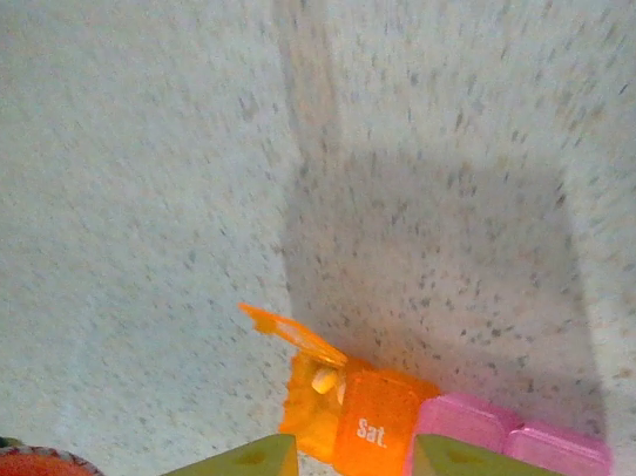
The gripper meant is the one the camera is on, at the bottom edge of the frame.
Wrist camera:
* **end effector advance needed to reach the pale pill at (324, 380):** 8.5cm.
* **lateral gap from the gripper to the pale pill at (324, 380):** Left: 1.1cm.
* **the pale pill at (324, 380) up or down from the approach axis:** Down.
